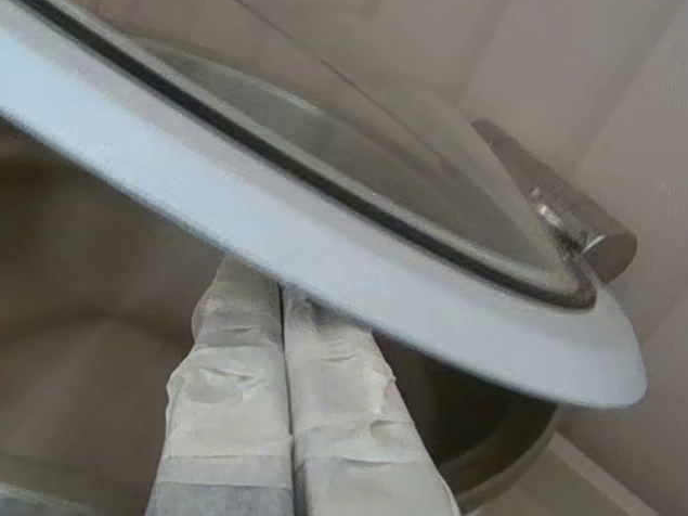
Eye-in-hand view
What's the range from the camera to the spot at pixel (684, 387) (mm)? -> 353 mm
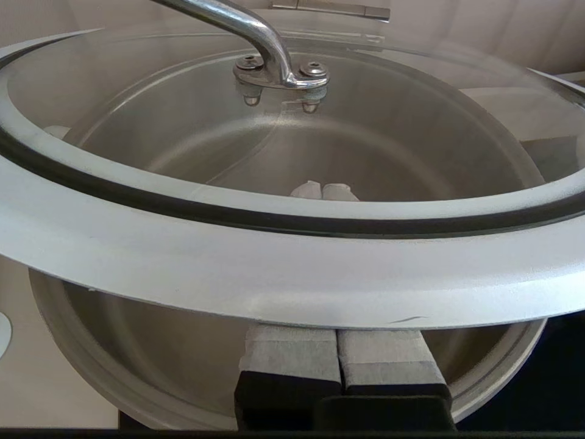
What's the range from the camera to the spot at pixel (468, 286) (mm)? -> 87 mm
